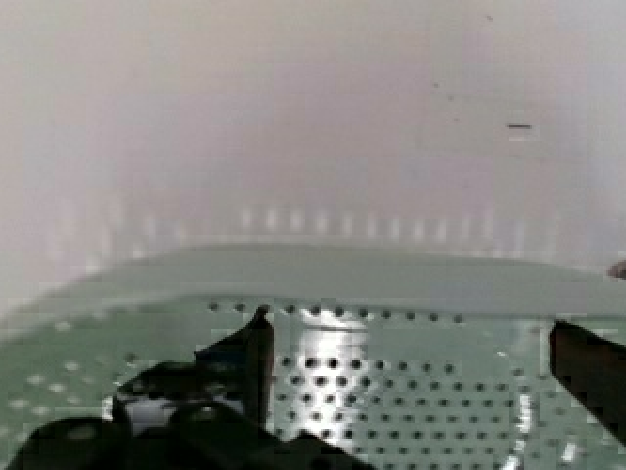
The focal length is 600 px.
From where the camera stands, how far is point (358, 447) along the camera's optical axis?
0.212 meters

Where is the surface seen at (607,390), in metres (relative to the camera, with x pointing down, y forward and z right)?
(0.037, 0.147, 0.070)

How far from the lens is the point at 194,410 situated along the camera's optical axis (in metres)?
0.103

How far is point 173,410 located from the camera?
4.16 inches

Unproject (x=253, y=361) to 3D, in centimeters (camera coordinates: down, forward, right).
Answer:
(2.7, 13.0, -1.3)

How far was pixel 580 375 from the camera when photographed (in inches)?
6.14

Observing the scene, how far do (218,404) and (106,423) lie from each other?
18mm

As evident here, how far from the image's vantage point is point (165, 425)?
0.349 ft

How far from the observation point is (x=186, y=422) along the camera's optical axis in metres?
0.100

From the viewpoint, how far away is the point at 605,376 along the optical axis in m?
0.151

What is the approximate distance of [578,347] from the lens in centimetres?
15.7

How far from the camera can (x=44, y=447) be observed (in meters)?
0.092

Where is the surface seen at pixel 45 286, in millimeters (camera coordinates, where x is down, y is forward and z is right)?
(18, 211, -94)

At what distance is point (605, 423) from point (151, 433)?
0.363 ft
